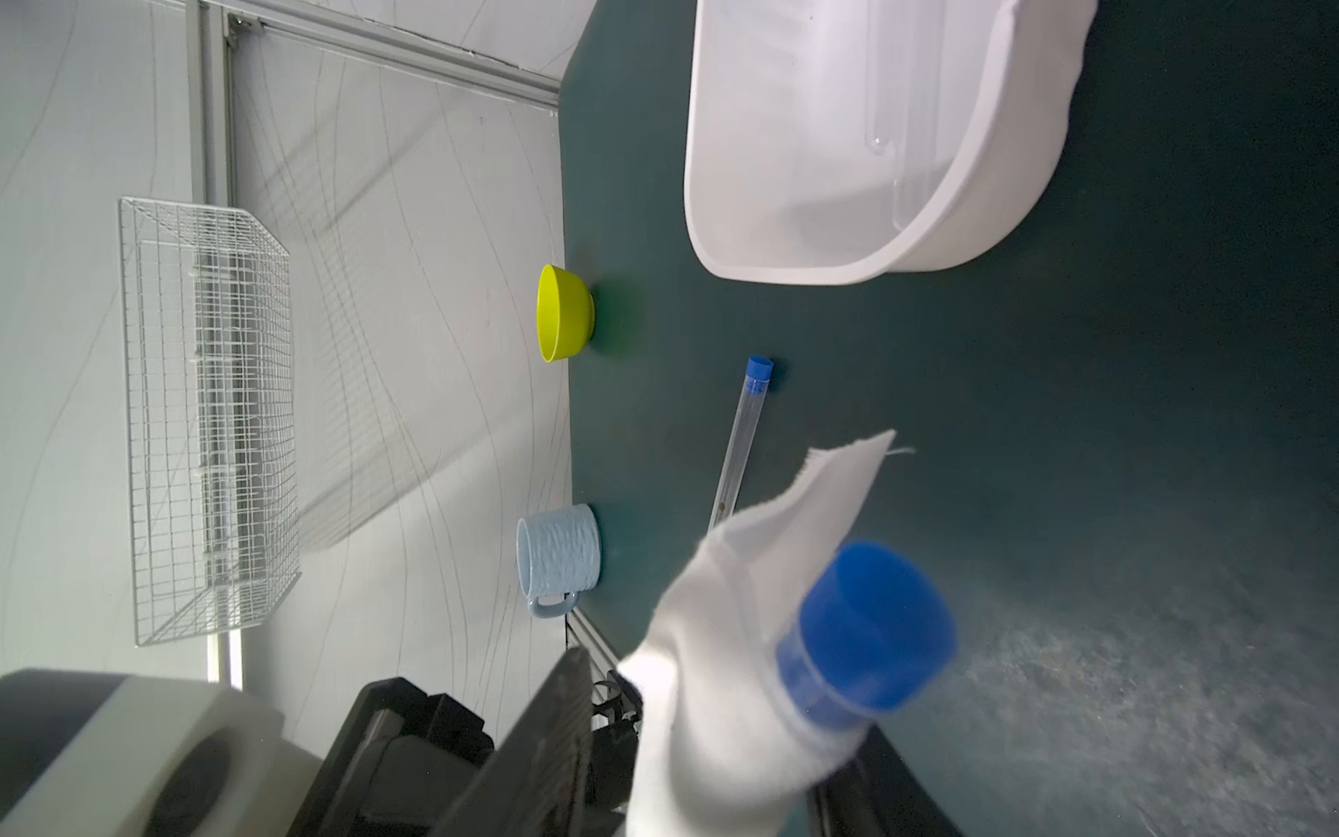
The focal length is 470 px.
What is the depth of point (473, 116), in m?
0.663
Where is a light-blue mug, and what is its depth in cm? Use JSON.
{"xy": [555, 536], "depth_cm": 55.1}
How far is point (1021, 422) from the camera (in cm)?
17.5
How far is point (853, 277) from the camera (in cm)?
15.8
